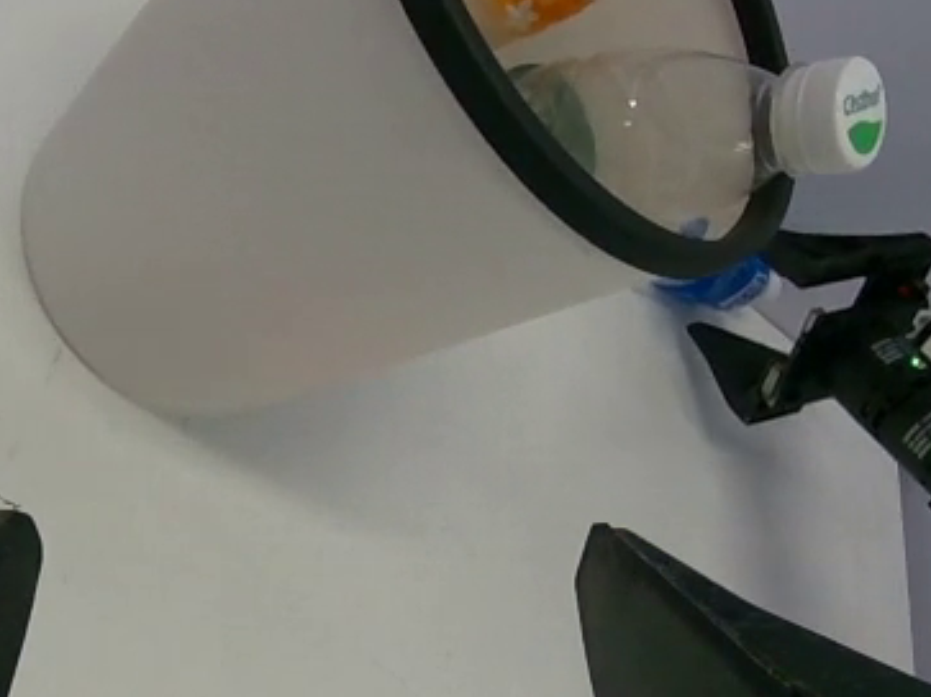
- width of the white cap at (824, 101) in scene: 1.2 inches
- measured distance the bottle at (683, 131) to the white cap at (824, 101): 1.6 inches
